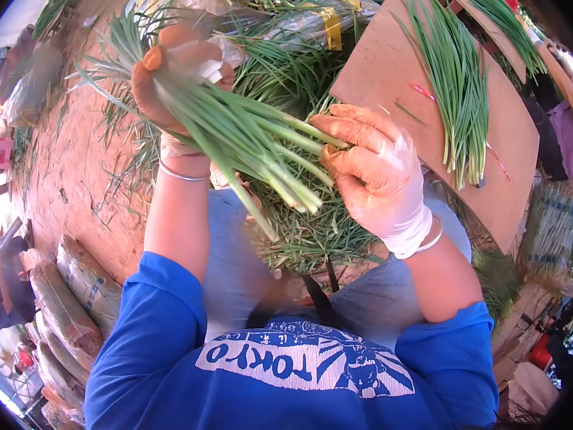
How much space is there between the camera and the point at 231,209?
0.385m

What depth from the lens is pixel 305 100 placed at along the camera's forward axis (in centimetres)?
53.3

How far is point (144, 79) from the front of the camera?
13.7 cm

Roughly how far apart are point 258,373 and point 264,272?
0.733 feet

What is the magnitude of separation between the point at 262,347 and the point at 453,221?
13.35 inches

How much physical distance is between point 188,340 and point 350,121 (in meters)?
0.264

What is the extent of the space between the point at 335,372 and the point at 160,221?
0.826ft

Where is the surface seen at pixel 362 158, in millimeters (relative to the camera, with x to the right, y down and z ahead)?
(53, -39, 144)

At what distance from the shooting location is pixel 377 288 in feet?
1.129

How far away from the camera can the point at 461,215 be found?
0.742 meters

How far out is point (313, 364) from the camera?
0.182 metres

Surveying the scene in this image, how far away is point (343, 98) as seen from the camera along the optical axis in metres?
0.312

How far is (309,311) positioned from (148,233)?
0.329 m

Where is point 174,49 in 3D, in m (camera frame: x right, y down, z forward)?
(-0.092, -0.138, 0.127)

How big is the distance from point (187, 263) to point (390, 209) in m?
0.236

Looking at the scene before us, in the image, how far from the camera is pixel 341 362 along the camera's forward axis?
18.2cm

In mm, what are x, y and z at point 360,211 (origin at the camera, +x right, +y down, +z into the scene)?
(61, -3, 176)

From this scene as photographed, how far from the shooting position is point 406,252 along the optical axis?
18.6 centimetres
